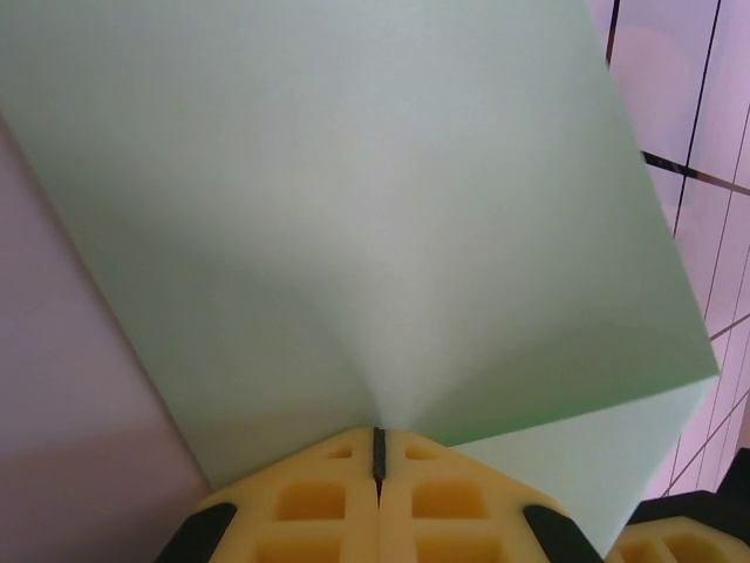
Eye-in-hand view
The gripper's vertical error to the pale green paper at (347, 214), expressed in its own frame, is 45mm up.
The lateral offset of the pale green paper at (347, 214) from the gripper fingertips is 6mm to the left.
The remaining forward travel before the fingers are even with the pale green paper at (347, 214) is 15mm.
